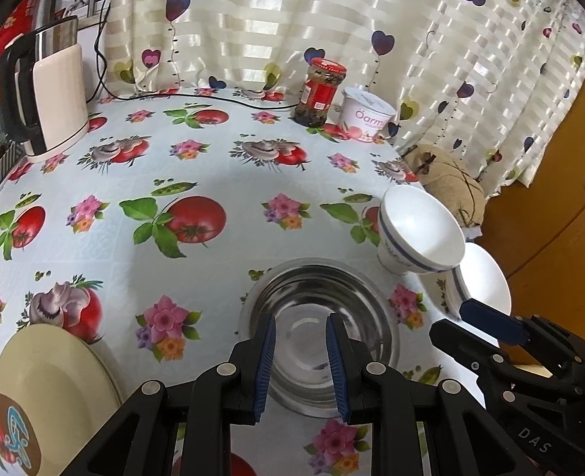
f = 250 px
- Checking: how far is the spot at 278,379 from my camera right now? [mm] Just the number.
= 169
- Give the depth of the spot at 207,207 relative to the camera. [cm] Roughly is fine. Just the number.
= 27
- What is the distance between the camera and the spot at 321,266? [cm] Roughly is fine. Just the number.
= 21
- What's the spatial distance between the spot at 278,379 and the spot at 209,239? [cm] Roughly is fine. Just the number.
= 15
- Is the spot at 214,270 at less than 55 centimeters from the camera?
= Yes.
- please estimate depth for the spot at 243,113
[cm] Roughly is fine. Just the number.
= 43
